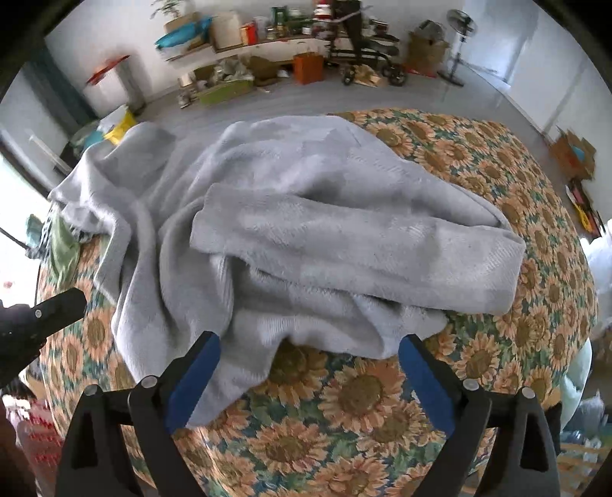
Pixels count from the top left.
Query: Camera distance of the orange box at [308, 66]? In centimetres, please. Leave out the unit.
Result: 138.8
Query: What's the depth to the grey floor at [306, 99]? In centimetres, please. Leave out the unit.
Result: 140.9
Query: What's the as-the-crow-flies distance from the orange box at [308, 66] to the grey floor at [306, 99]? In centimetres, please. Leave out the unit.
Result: 39.4
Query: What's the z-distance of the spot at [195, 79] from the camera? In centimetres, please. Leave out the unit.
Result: 130.7
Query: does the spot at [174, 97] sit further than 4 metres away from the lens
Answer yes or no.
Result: No.
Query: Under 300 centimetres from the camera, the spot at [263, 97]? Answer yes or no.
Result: Yes.
